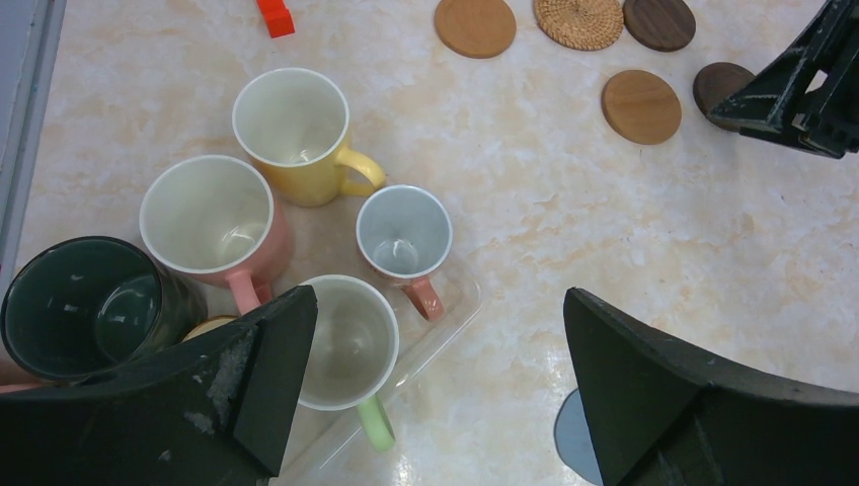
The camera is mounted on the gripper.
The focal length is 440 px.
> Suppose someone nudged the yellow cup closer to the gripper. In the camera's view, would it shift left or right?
Right.
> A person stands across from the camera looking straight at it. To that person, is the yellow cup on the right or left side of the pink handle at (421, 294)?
Right.
